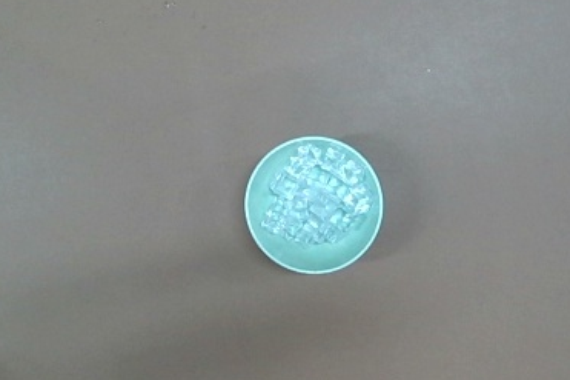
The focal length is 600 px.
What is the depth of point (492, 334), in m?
0.642
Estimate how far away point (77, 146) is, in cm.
62.2
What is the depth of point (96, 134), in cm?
62.1
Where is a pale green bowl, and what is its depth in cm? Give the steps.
Location: (329, 256)
Opposite edges: (245, 205), (383, 205)
Apparent size = 383 - 245 = 138 px
Physical size ≈ 13.5 cm
Distance = focal length * physical size / apparent size = 600 * 13.5 / 138 = 58.7 cm
